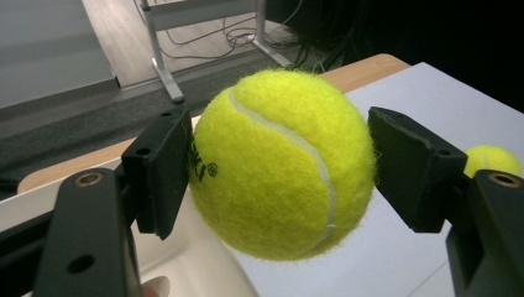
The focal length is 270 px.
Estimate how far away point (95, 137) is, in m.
1.345
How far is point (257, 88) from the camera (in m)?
0.090
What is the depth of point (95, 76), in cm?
151.8
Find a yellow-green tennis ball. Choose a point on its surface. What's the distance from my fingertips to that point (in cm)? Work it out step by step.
Where the fingertips would meet: at (273, 136), depth ≈ 10.8 cm
Yellow-green tennis ball: at (284, 163), depth ≈ 8.1 cm
Forward = object depth - fingertip depth = 8.1 - 10.8 = -2.7 cm
Right of the fingertips ≈ 0.2 cm
Down from the fingertips ≈ 0.9 cm
Distance = √(forward² + right² + down²) = √((-2.7)² + 0.2² + 0.9²) = 2.9 cm
